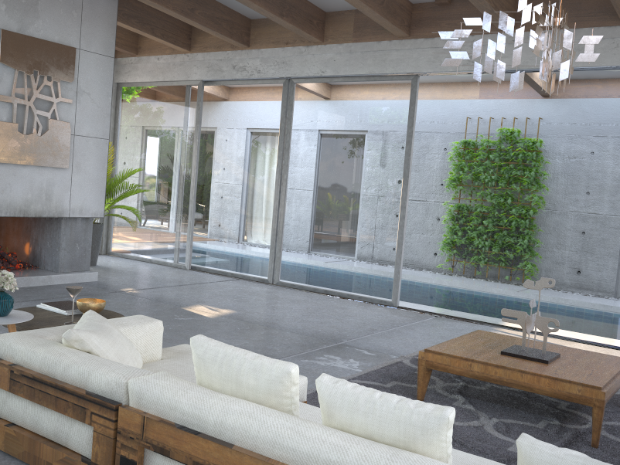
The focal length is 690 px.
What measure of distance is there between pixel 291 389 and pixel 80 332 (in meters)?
1.12

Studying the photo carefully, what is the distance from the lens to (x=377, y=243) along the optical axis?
27.3 feet

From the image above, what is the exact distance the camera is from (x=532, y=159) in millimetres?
11138

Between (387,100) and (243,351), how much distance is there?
6.05m

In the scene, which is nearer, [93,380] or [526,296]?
[93,380]

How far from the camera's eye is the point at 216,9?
28.0ft

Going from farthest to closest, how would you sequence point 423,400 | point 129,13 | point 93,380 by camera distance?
point 129,13, point 423,400, point 93,380

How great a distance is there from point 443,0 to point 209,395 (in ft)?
20.4

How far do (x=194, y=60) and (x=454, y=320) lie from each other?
5138 millimetres

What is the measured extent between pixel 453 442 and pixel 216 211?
6.46 meters

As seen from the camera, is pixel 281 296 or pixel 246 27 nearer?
pixel 281 296

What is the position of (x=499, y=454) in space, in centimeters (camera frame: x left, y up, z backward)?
(-99, -117, -366)

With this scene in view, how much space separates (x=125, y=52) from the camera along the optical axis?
1028 centimetres

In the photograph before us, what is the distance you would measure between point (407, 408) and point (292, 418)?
15.8 inches

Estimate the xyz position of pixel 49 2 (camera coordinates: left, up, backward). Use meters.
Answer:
(2.80, 2.47, -7.23)

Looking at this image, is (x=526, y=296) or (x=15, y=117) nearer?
(x=15, y=117)

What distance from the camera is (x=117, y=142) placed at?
10.7 metres

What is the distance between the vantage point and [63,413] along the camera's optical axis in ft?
9.28

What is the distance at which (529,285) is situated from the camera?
15.0ft

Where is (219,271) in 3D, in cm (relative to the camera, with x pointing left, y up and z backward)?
(129, -55, -968)

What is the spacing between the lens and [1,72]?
686cm

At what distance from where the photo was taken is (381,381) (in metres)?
4.86

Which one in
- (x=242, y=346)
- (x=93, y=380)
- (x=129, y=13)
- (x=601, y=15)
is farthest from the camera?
(x=129, y=13)
